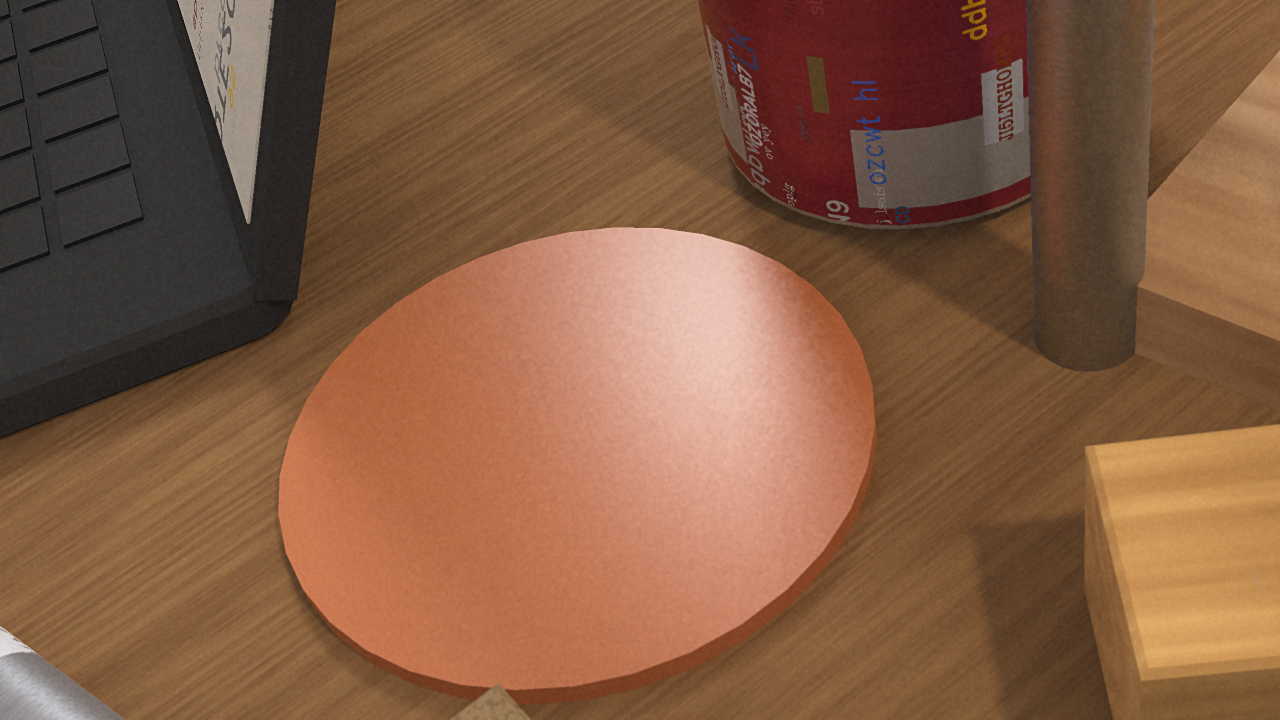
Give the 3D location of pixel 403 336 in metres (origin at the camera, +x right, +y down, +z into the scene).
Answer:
(-0.043, -0.004, 0.307)

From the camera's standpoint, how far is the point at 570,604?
258 millimetres

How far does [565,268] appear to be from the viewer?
0.31m

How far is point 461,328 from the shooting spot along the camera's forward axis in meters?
0.30

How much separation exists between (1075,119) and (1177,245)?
0.138ft

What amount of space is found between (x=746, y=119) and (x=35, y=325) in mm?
137

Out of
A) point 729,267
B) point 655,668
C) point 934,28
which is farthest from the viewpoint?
point 729,267

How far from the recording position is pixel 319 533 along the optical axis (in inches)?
10.92

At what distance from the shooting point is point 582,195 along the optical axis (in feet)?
1.09

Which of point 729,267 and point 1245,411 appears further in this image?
point 729,267

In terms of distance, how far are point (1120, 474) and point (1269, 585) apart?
24 millimetres

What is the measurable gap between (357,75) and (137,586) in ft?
0.45

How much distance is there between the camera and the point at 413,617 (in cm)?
26.2

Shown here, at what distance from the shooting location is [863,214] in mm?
302

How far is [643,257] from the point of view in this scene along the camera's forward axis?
1.016ft

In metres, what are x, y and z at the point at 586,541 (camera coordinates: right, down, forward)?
(-0.008, 0.028, 0.266)

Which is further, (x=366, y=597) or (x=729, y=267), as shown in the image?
(x=729, y=267)

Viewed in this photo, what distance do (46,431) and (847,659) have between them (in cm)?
15.7

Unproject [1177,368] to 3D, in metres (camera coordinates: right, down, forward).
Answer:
(0.086, 0.001, 0.273)

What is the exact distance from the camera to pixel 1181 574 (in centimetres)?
20.7

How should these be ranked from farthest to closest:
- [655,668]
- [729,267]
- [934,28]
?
[729,267] → [934,28] → [655,668]

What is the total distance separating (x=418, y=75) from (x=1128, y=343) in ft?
0.56
